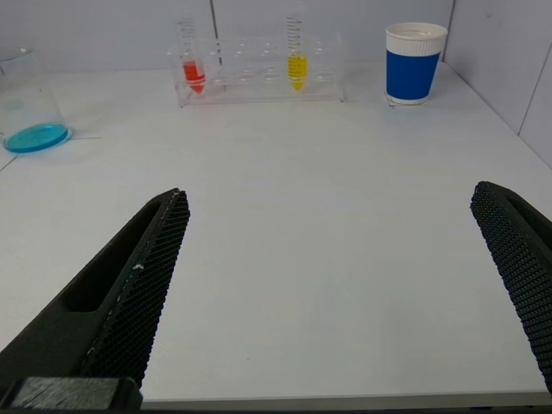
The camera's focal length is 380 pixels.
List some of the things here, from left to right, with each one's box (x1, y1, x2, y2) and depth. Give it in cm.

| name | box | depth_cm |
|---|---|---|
| clear test tube rack | [168, 33, 344, 108] | 55.8 |
| red liquid test tube | [183, 60, 206, 94] | 51.9 |
| yellow liquid test tube | [287, 53, 308, 91] | 50.8 |
| blue white paper cup | [386, 23, 448, 105] | 45.8 |

